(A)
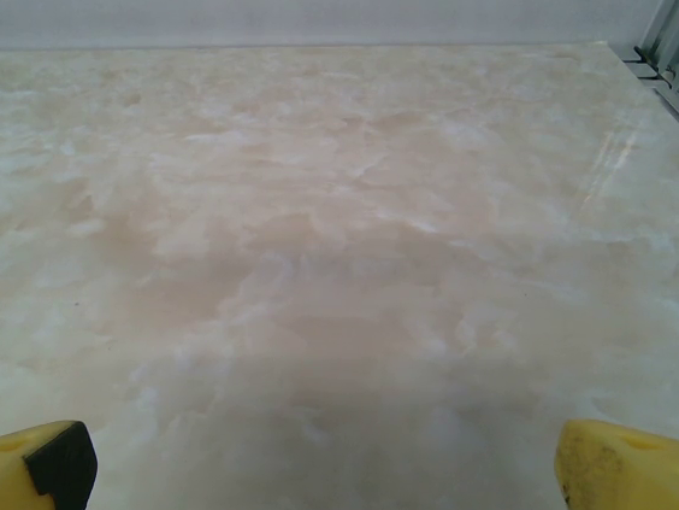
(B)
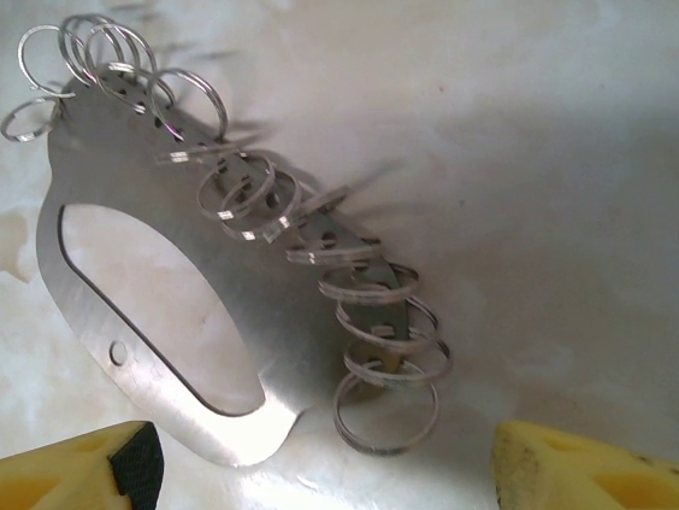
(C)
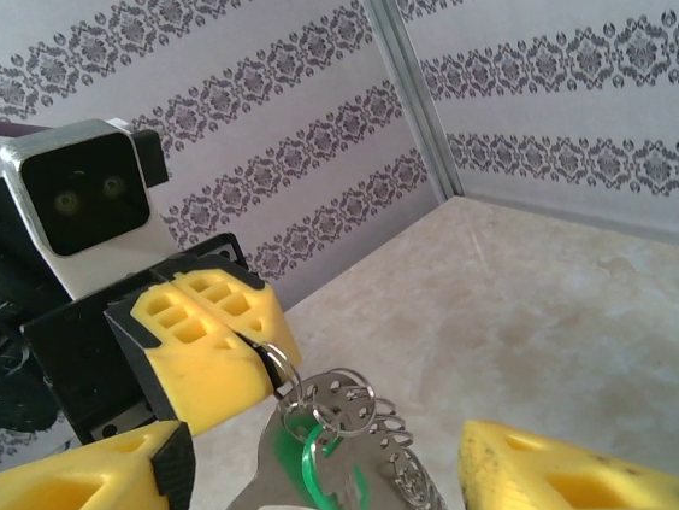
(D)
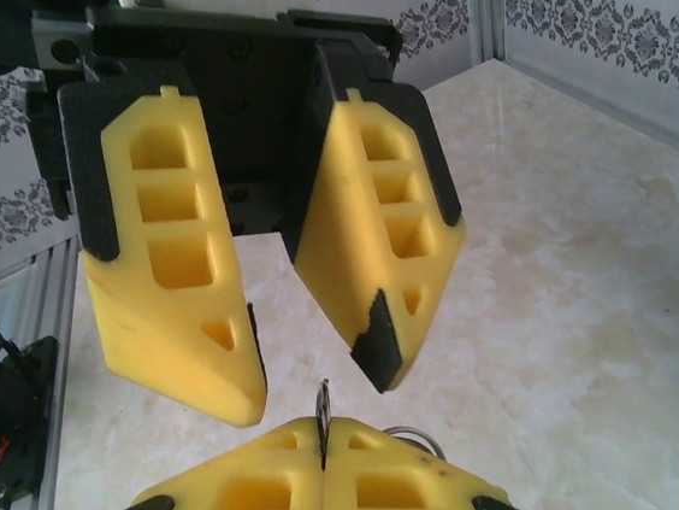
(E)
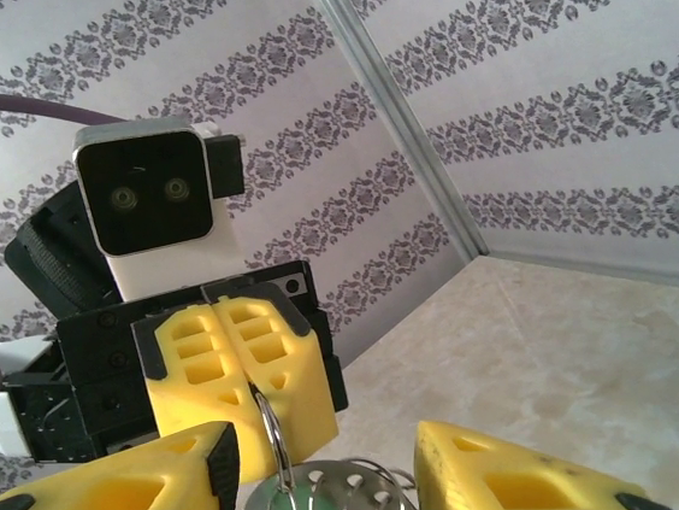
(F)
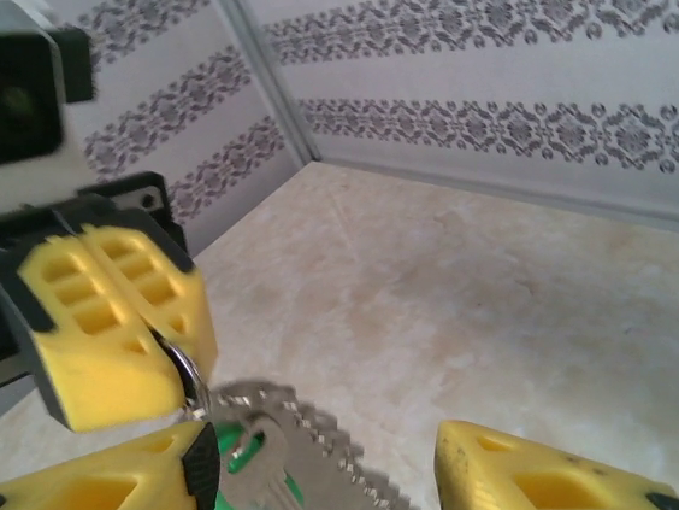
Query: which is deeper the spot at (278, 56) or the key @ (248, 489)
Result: The spot at (278, 56)
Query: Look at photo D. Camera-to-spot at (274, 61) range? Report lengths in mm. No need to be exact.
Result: 122 millimetres
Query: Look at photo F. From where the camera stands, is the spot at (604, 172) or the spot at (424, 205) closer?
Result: The spot at (604, 172)
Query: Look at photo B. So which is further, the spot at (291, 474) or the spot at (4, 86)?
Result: The spot at (4, 86)
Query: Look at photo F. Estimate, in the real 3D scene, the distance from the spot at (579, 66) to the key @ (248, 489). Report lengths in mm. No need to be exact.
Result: 479 millimetres
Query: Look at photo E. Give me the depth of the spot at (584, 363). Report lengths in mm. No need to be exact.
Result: 510 millimetres
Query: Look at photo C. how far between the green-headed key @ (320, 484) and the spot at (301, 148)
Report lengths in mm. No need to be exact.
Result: 704 millimetres
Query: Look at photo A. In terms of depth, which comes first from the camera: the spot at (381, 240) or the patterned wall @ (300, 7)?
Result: The spot at (381, 240)
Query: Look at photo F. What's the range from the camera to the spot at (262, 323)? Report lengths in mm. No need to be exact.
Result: 587 millimetres
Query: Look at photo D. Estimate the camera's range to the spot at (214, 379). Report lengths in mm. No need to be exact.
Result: 80 millimetres
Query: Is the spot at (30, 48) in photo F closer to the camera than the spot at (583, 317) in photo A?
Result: Yes
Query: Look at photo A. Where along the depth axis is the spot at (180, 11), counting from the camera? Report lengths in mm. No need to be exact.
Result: 406 millimetres
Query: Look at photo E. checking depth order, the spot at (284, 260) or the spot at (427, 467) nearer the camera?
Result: The spot at (427, 467)
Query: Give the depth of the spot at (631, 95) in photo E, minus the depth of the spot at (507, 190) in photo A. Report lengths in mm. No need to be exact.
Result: 214 millimetres
